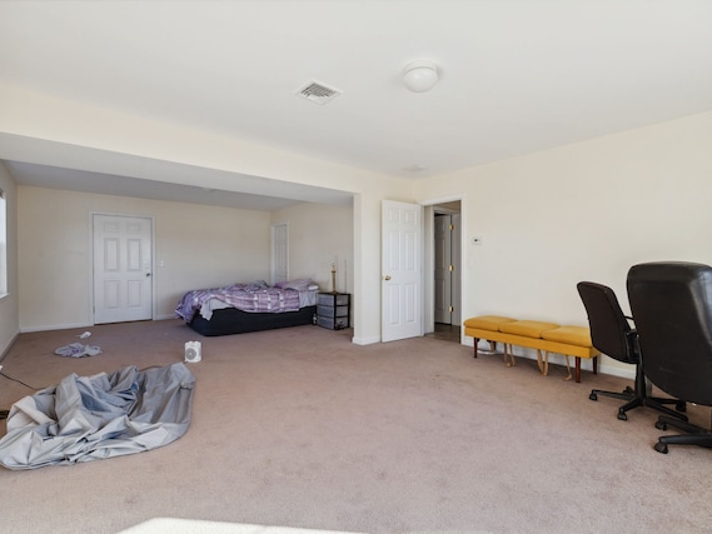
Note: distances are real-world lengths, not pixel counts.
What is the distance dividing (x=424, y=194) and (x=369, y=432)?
3791mm

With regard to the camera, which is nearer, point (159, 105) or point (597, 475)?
point (597, 475)

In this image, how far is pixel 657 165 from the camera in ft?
10.5

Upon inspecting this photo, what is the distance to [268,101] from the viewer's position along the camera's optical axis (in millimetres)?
2837

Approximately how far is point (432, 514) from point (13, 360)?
16.3 ft

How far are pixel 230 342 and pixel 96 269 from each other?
11.2 ft

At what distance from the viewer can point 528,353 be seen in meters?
4.18

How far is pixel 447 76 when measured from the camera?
7.91 feet

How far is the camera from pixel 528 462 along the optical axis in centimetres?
199

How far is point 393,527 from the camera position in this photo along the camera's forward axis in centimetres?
153

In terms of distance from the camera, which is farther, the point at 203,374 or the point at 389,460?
the point at 203,374

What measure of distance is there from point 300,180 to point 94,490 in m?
3.30

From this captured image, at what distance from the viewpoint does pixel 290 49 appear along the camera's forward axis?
84.2 inches

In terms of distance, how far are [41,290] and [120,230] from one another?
5.05 ft

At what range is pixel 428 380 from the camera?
3.41 m

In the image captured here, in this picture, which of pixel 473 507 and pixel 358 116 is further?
pixel 358 116

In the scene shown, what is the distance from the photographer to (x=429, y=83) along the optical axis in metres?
2.34

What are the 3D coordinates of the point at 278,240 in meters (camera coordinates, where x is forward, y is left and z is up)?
(8.43, 1.79, 0.61)

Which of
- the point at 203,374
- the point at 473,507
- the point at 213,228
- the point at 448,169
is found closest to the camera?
the point at 473,507

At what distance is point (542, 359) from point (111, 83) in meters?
4.40

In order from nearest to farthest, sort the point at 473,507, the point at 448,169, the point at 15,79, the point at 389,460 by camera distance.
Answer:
1. the point at 473,507
2. the point at 389,460
3. the point at 15,79
4. the point at 448,169

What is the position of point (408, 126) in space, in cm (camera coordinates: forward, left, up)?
(331, -49, 130)

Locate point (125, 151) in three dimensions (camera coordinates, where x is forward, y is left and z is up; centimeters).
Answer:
(314, 197, 99)
